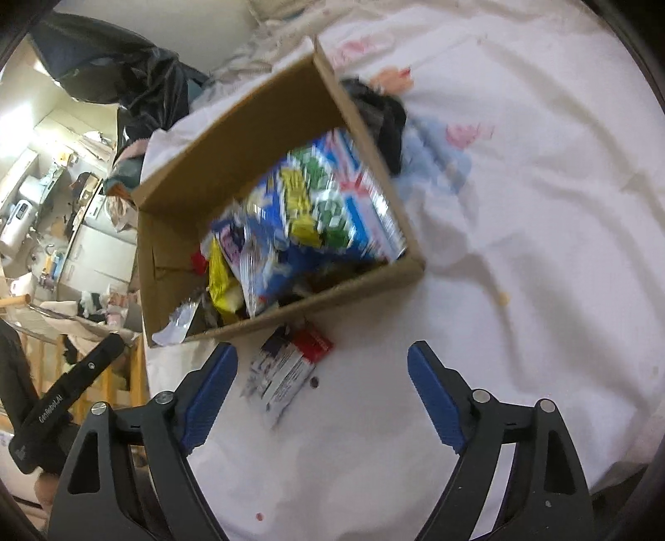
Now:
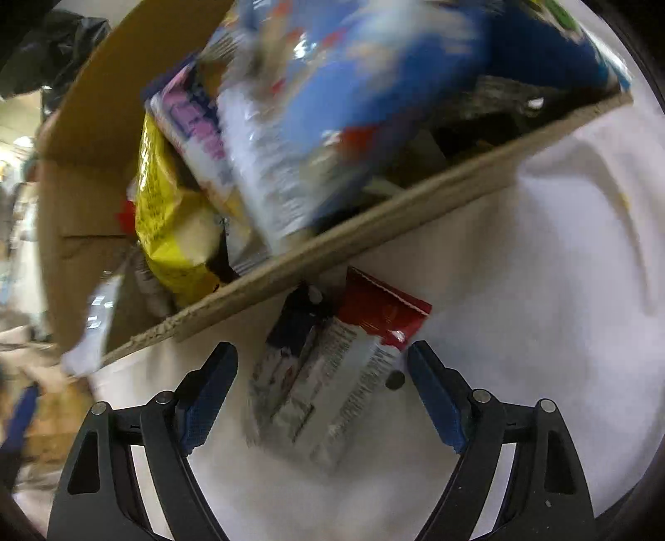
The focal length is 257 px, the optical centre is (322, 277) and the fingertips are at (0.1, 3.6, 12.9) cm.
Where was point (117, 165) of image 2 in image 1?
[192, 221]
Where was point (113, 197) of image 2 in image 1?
[189, 243]
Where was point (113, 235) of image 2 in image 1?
[188, 269]
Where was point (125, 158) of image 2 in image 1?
[198, 217]
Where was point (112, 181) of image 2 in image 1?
[189, 232]
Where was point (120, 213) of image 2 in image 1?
[193, 256]
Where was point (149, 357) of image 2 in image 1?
[197, 347]
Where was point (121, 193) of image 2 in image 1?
[195, 243]
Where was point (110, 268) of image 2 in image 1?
[190, 297]
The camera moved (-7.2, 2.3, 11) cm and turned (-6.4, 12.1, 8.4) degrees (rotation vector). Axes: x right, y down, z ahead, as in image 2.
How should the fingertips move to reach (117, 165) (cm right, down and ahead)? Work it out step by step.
Match in image 1: (192, 221)
Lens distortion: too large to triangulate
Estimated depth: about 16.9 cm
Right of the camera: about -19.6 cm
Down from the camera: about -10.7 cm
From the fingertips = (right, down, depth) - fingertips = (-19.6, -10.7, 16.9) - (0.1, 3.6, 12.9) = (-19.7, -14.3, 4.0) cm
Is that point where the fingertips would close? no
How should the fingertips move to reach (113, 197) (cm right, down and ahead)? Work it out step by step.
Match in image 1: (189, 243)
Lens distortion: too large to triangulate
Estimated depth: about 16.4 cm
Right of the camera: about -18.6 cm
Down from the camera: about -7.1 cm
From the fingertips = (right, down, depth) - fingertips = (-18.6, -7.1, 16.4) - (0.1, 3.6, 12.9) = (-18.7, -10.7, 3.5) cm
Is that point where the fingertips would close? no
